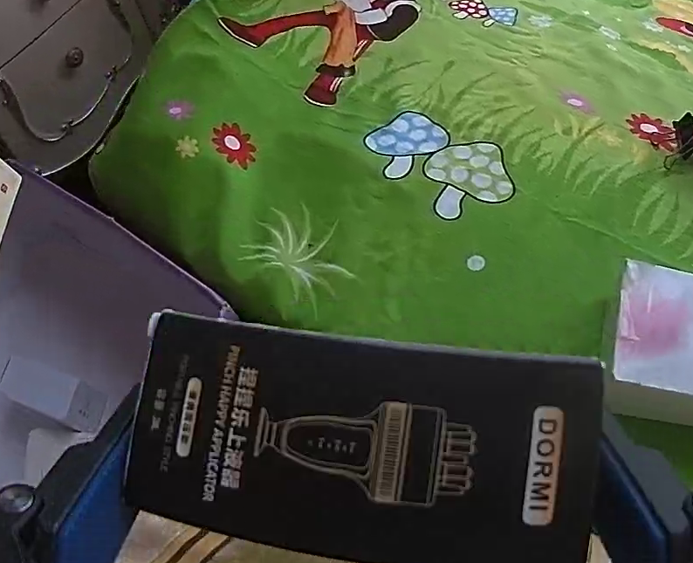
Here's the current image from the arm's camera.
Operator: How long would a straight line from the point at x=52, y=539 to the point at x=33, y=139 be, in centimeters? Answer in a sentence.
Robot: Going straight from the point at x=52, y=539 to the point at x=33, y=139 covers 71 cm.
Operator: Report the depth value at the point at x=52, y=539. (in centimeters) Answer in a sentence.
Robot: The picture puts the point at x=52, y=539 at a depth of 7 cm.
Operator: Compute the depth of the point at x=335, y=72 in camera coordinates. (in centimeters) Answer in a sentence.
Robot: In this image, the depth of the point at x=335, y=72 is roughly 39 cm.
